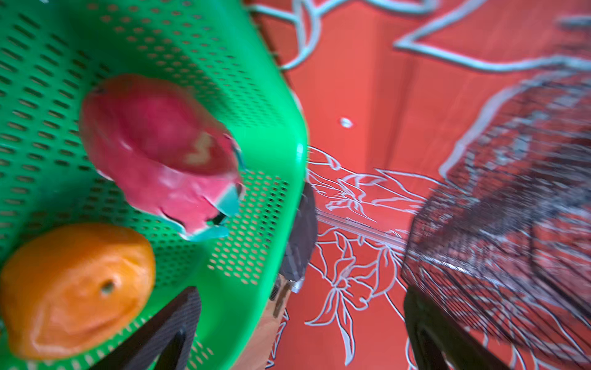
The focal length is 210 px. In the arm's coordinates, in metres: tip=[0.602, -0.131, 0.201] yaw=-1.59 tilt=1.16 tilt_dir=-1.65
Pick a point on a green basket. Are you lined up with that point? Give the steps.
Green basket: pixel (68, 43)
Where the gripper would land if it went straight down: (86, 204)
Error right in the picture ≈ 0.029 m, ignoring height (the point only appears left of the landing spot because of the viewpoint)
Error up in the picture ≈ 0.095 m
Picture right, in the arm's axes = (cos(yaw), sin(yaw)) = (cos(-1.59), sin(-1.59)) = (-0.019, -1.000)
Picture up, in the arm's axes = (-sin(yaw), cos(yaw)) = (1.000, -0.019)
Move = error right * picture right + error up * picture up = 0.029 * (-0.019, -1.000) + 0.095 * (1.000, -0.019) = (0.094, -0.031) m
Goal = tip + move = (0.602, -0.131) + (0.094, -0.031) = (0.696, -0.162) m
Distance to move = sqrt(0.094^2 + (-0.031)^2) = 0.099 m
Lined up (within 0.02 m)? 0.099 >= 0.02, so no
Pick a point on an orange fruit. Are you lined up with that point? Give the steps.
Orange fruit: pixel (77, 279)
Where the gripper would land if it went straight down: (86, 204)
Error right in the picture ≈ -0.032 m
Error up in the picture ≈ -0.016 m
Picture right, in the arm's axes = (cos(yaw), sin(yaw)) = (cos(-1.59), sin(-1.59)) = (-0.019, -1.000)
Picture up, in the arm's axes = (-sin(yaw), cos(yaw)) = (1.000, -0.019)
Move = error right * picture right + error up * picture up = -0.032 * (-0.019, -1.000) + (-0.016) * (1.000, -0.019) = (-0.015, 0.032) m
Goal = tip + move = (0.602, -0.131) + (-0.015, 0.032) = (0.587, -0.099) m
Distance to move = sqrt((-0.015)^2 + 0.032^2) = 0.035 m
Lined up (within 0.02 m)? 0.035 >= 0.02, so no
